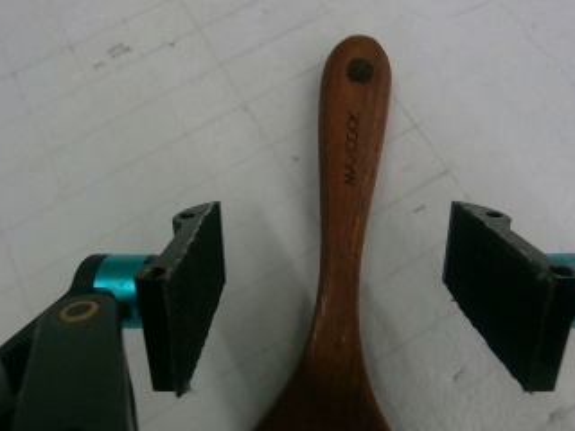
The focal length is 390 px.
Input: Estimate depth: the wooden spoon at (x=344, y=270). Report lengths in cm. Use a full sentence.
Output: The estimated depth of the wooden spoon at (x=344, y=270) from the camera is 11.6 centimeters.
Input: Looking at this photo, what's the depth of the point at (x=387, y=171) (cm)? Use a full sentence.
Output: From the lens, the point at (x=387, y=171) is about 12.9 centimeters away.
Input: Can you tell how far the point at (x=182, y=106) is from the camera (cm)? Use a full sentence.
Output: The point at (x=182, y=106) lies at roughly 14.1 centimeters from the camera.
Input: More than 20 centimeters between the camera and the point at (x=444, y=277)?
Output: no
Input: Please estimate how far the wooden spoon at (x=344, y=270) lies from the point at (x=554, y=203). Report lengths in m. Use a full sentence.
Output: The 3D distance between the wooden spoon at (x=344, y=270) and the point at (x=554, y=203) comes to 0.072 meters.
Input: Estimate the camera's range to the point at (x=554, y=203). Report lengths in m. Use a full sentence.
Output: The distance between the lens and the point at (x=554, y=203) is 0.123 meters.
